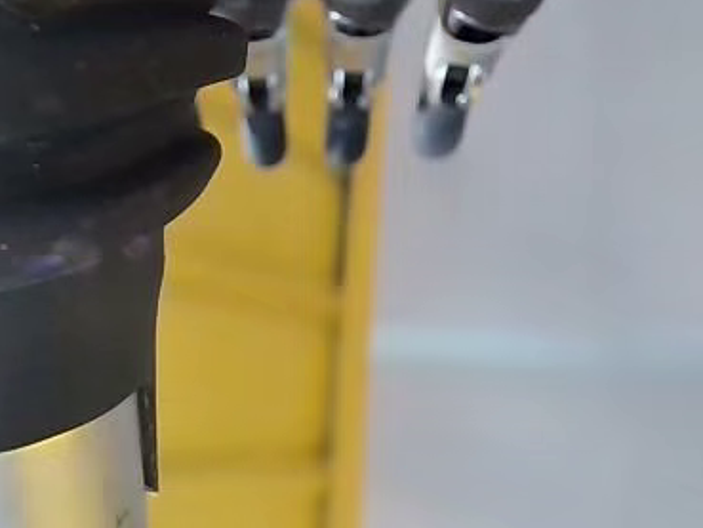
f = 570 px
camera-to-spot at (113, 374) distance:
82 millimeters
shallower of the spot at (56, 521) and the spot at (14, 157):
the spot at (14, 157)
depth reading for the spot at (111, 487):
92 millimeters
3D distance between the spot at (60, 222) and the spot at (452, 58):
126 millimeters
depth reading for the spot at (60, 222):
61 millimeters
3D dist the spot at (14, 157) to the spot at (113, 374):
37 millimeters
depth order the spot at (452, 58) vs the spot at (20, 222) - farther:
the spot at (452, 58)
